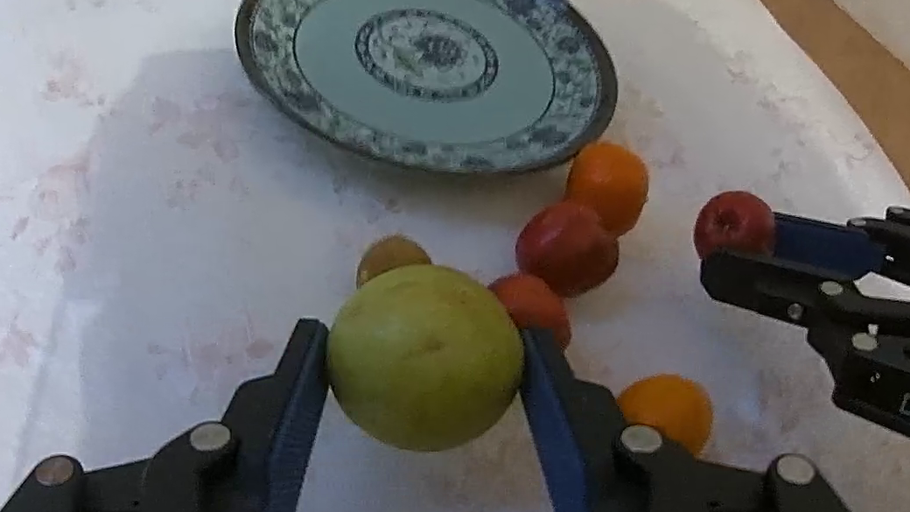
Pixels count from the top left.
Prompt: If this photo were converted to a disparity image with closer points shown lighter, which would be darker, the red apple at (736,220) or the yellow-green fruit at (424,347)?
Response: the red apple

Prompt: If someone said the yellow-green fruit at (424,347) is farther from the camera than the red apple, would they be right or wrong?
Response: wrong

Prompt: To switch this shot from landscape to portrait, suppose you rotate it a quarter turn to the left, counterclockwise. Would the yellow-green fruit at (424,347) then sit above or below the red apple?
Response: below

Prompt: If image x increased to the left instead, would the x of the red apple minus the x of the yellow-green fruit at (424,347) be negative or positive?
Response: negative

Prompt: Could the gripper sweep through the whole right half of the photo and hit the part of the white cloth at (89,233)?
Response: no

